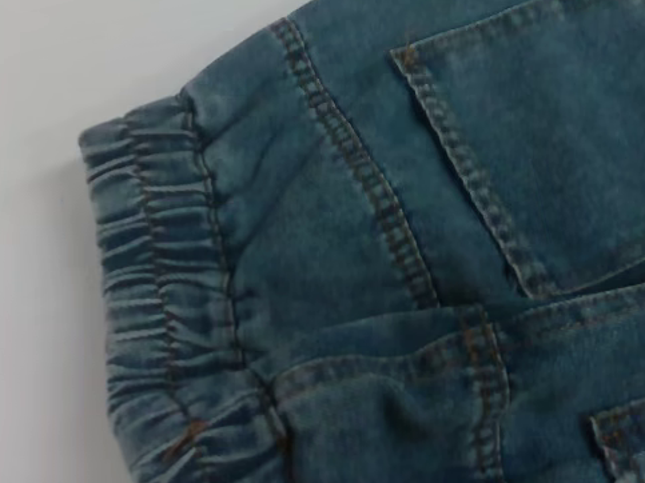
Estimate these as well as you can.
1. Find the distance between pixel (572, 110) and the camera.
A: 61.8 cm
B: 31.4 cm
B
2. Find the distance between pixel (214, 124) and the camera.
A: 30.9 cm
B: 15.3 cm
A
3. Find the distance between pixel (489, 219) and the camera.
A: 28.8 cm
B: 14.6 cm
A
